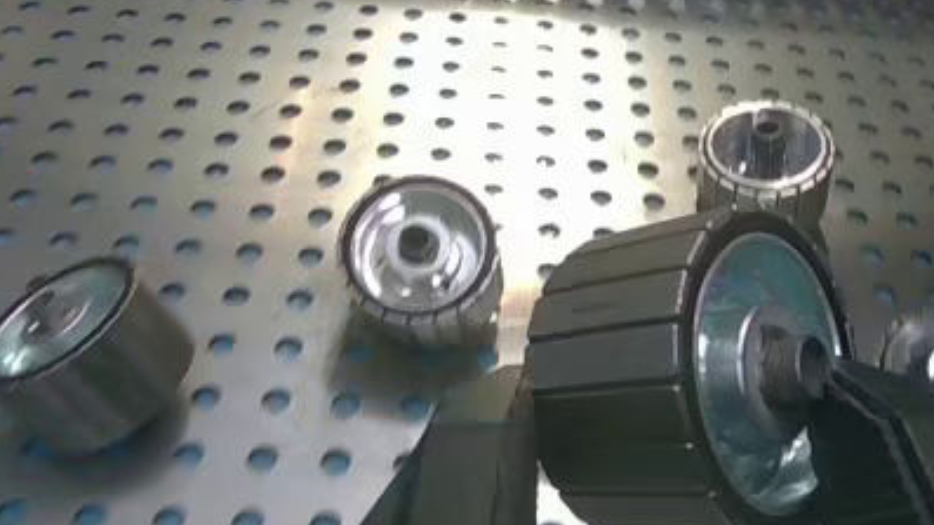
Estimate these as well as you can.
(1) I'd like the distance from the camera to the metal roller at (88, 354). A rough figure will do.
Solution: 17 cm
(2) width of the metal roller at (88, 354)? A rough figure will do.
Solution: 3 cm
